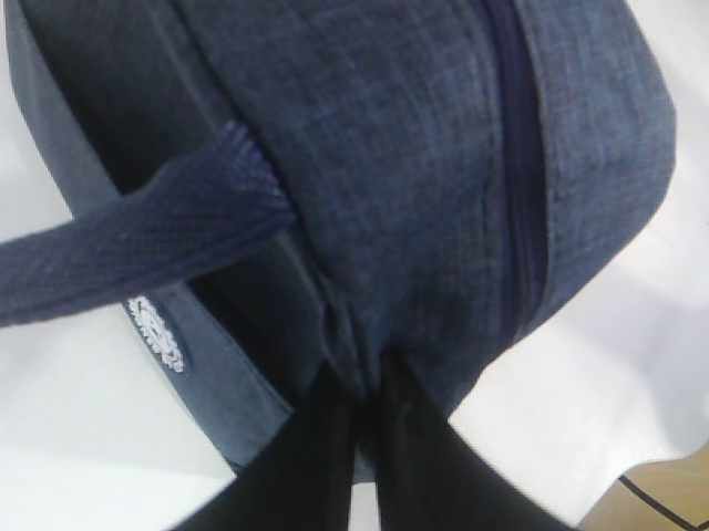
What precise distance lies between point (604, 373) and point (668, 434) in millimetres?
46

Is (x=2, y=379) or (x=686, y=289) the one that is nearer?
(x=2, y=379)

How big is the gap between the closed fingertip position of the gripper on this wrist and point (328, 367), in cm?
2.4

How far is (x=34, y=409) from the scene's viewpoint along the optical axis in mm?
207

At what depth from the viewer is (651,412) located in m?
0.28

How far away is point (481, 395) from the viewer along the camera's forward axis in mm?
260

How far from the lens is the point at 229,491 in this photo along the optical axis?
69 millimetres

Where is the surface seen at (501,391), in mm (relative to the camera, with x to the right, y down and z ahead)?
(71, 69, 263)

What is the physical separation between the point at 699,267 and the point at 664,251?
0.03 meters

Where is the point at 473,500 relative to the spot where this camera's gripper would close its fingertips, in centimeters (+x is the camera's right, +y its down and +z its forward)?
(1.2, -0.1, -5.4)

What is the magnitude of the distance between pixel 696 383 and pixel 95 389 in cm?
29.7

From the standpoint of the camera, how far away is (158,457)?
215 mm

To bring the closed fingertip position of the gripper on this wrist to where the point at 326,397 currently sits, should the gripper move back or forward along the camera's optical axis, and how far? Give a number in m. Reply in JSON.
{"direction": "back", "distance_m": 0.026}

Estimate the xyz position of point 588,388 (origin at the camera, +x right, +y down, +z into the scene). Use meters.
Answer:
(0.118, 0.071, 0.277)

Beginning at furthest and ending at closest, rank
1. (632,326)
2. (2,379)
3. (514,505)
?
(632,326), (2,379), (514,505)

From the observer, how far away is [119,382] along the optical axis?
0.716 feet

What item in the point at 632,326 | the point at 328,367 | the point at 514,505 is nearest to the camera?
the point at 514,505

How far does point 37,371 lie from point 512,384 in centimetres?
20.7

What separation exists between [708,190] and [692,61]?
0.10 m

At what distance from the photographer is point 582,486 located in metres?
0.26

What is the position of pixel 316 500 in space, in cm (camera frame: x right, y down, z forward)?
(-0.5, 3.1, 6.7)

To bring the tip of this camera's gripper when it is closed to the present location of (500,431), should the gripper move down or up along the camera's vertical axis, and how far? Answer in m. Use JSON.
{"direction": "down", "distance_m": 0.055}

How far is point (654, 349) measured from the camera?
0.29 meters

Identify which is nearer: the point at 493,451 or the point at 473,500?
the point at 473,500

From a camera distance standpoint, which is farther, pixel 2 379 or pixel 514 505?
pixel 2 379

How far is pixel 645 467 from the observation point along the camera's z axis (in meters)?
0.27

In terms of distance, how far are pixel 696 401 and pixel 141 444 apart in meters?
0.28
